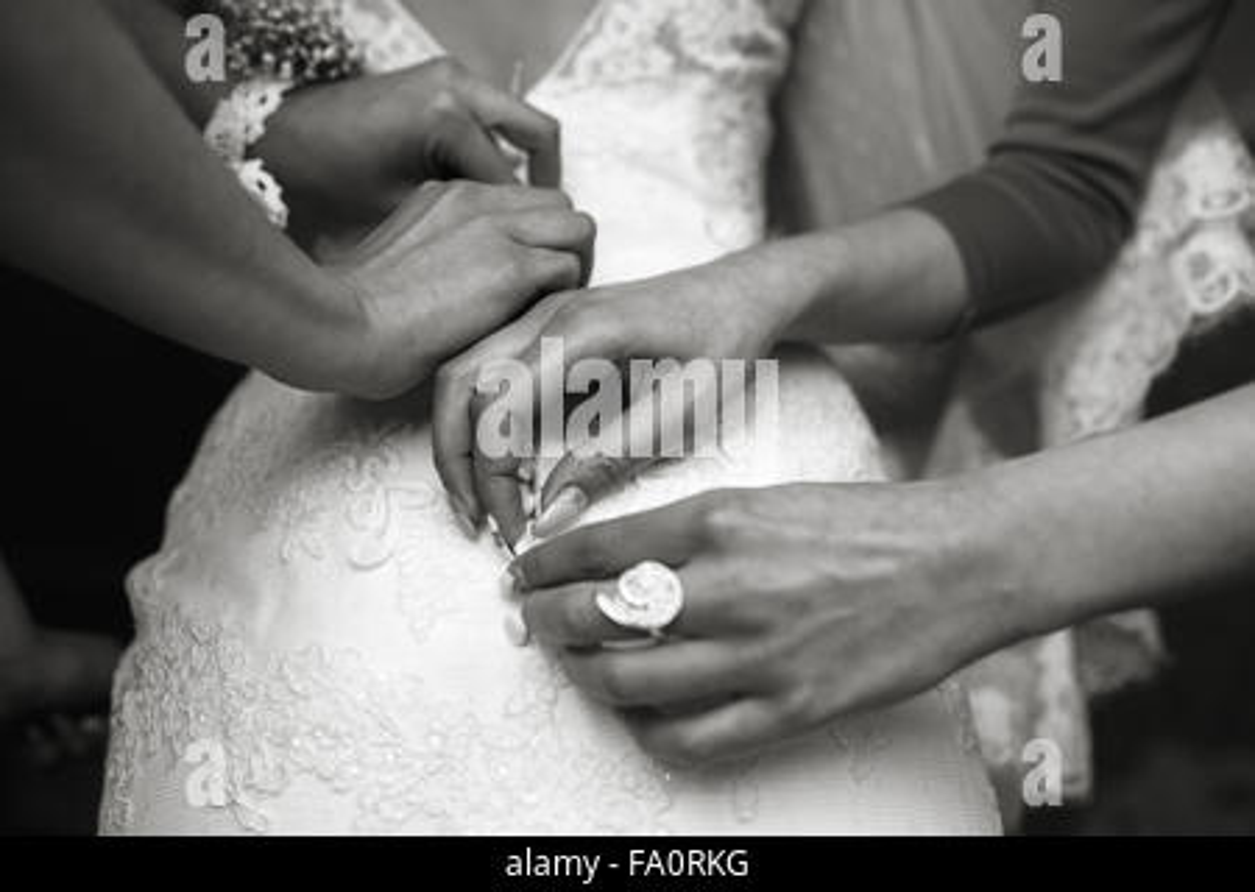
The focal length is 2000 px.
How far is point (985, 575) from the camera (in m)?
0.643
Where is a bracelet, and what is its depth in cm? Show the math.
Location: (244, 135)
Edge pixels: (241, 85), (274, 224)
Apparent size = √((274 - 241)² + (224 - 85)²) = 143 px
Actual size ≈ 5.7 cm
Distance from the camera = focal length · actual size / apparent size = 2000 · 5.7 / 143 = 79.7 cm
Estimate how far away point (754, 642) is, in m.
0.631
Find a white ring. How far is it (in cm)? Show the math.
Location: (645, 597)
Edge pixels: (598, 609), (681, 586)
Apparent size = √((681 - 598)² + (609 - 586)²) = 86 px
Actual size ≈ 2.7 cm
Distance from the camera = focal length · actual size / apparent size = 2000 · 2.7 / 86 = 62.8 cm
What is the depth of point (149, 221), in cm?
59.9
